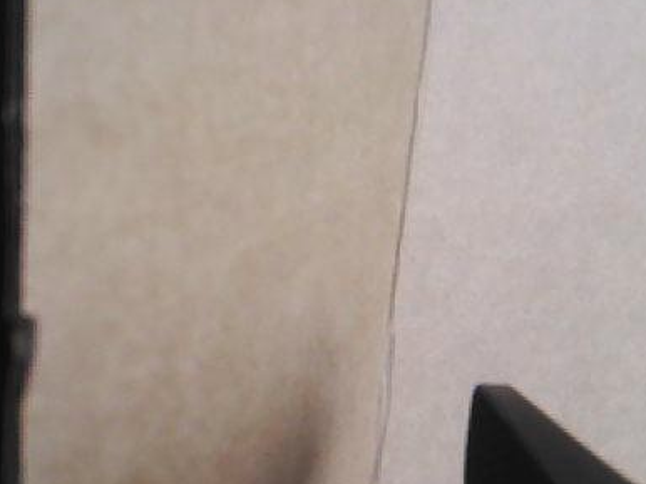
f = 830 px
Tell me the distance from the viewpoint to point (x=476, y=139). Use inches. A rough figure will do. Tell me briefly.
Looking through the camera, point (x=476, y=139) is about 6 in away.
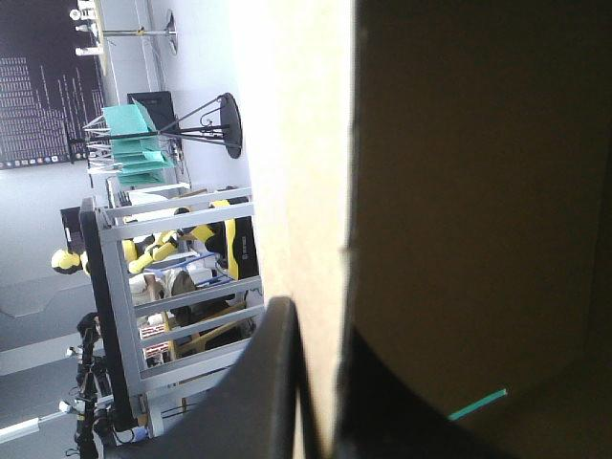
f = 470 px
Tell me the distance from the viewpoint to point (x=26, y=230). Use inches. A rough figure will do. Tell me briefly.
Looking through the camera, point (x=26, y=230) is about 187 in away.
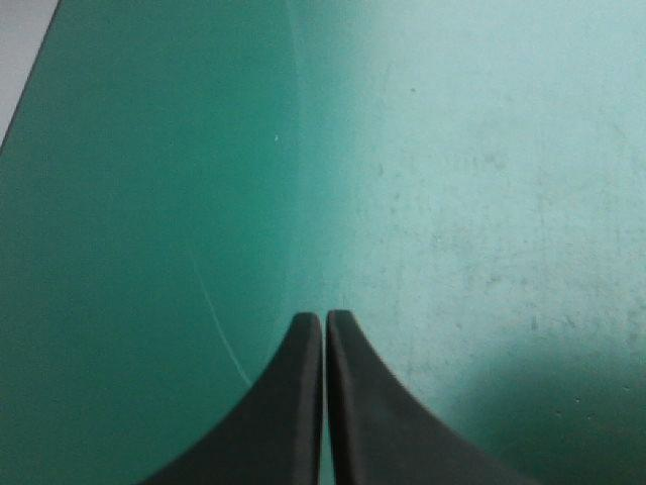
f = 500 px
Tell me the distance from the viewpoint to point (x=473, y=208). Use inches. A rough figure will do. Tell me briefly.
Looking through the camera, point (x=473, y=208) is about 12 in away.
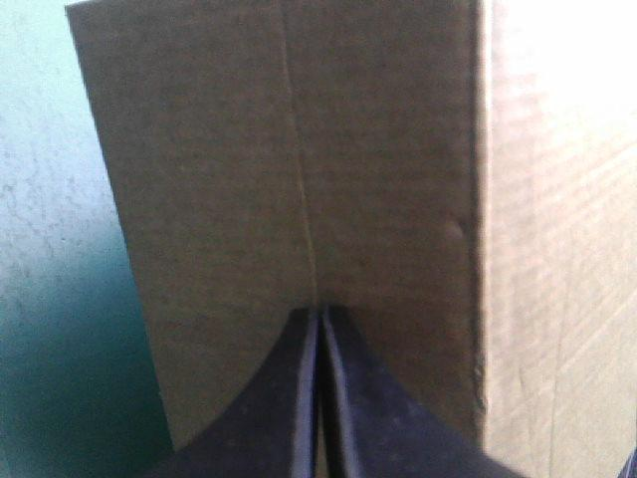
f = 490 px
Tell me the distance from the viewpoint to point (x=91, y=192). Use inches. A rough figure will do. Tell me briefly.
Looking through the camera, point (x=91, y=192) is about 14 in away.
